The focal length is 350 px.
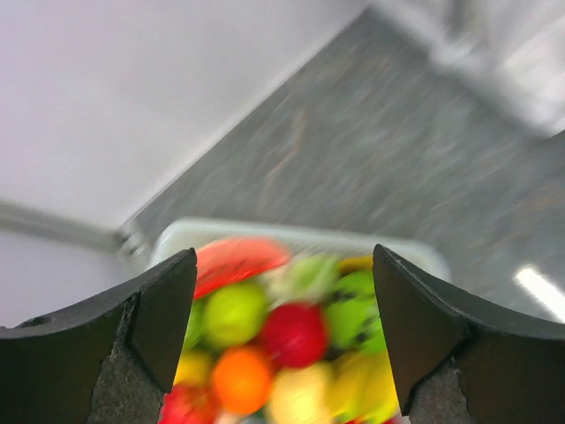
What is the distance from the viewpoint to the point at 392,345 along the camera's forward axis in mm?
121

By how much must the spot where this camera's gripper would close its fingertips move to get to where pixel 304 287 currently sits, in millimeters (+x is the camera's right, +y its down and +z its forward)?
(20, 64, 236)

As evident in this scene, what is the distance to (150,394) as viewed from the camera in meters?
0.10

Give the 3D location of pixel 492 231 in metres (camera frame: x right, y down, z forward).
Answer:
(0.267, 0.024, 0.447)

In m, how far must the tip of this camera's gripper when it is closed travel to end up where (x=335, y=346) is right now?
0.23

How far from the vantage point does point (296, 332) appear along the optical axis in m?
0.34

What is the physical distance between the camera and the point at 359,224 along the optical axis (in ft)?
1.64

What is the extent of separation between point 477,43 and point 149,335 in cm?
48.1

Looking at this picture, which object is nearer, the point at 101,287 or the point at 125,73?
the point at 125,73

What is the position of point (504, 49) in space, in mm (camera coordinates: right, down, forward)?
(240, -182, 378)

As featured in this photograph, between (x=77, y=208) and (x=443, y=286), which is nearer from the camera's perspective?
(x=443, y=286)

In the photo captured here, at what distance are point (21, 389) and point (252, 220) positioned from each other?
49.7 cm

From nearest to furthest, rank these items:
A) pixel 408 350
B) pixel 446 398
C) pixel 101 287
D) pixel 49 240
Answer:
1. pixel 446 398
2. pixel 408 350
3. pixel 49 240
4. pixel 101 287

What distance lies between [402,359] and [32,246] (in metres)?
0.56

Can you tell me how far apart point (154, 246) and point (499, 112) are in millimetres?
577

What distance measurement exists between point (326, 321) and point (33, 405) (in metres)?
0.31

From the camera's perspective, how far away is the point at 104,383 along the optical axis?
0.07 meters

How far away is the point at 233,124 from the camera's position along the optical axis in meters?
0.61

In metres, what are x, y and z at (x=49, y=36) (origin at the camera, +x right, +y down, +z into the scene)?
(-0.248, -0.184, 0.358)

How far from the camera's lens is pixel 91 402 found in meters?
0.07

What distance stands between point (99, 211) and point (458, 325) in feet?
1.98

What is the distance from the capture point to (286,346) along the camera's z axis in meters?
0.34

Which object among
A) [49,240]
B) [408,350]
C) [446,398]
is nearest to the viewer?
[446,398]

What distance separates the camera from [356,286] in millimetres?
354

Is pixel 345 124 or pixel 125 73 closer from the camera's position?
pixel 125 73

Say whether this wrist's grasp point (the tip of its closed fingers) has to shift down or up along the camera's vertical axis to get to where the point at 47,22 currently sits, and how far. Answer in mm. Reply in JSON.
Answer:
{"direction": "up", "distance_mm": 212}

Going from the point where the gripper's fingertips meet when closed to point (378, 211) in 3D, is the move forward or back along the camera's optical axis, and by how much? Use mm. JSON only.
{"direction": "forward", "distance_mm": 350}
